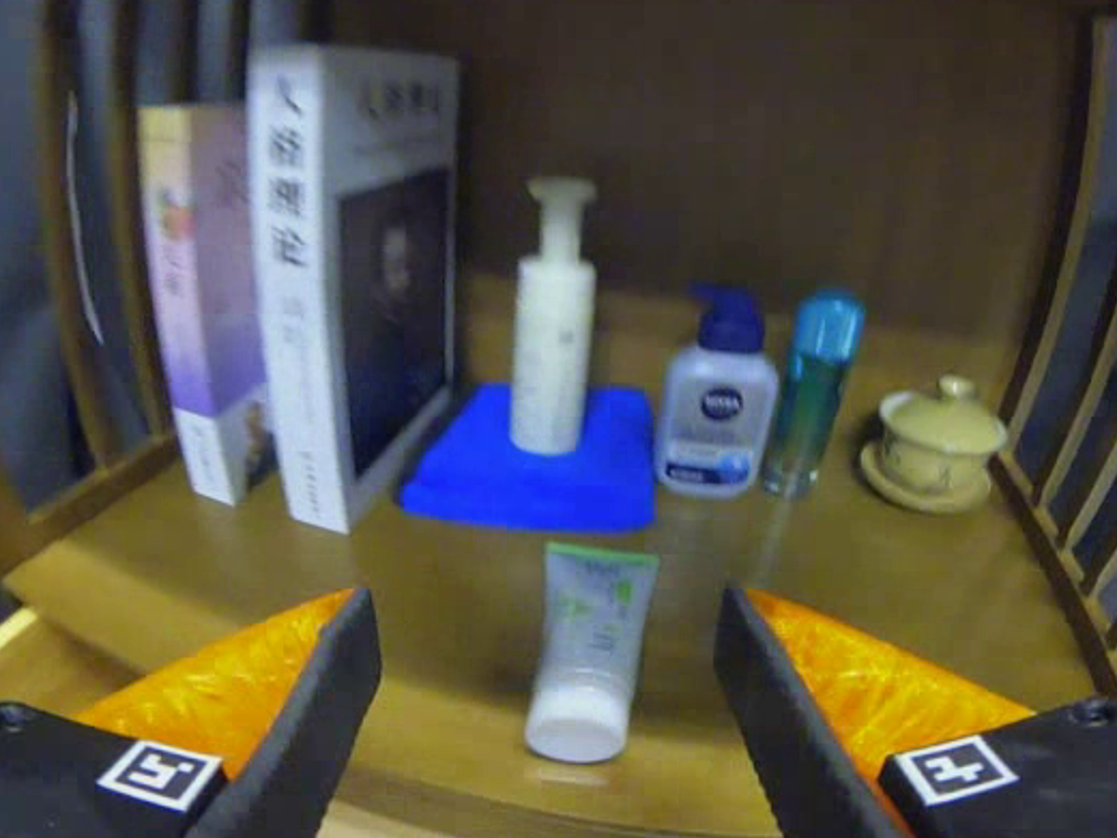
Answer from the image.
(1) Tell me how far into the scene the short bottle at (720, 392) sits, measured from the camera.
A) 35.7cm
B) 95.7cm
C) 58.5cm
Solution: A
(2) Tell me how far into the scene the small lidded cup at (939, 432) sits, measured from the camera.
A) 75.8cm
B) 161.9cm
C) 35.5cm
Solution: C
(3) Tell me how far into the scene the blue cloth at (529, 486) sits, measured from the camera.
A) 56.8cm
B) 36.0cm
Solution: B
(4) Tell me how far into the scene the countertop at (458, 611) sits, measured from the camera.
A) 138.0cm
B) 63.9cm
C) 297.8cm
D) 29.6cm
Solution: D
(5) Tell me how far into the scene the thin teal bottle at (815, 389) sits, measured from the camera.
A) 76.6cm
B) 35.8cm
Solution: B
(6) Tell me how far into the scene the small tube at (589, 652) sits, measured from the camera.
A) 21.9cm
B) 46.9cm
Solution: A
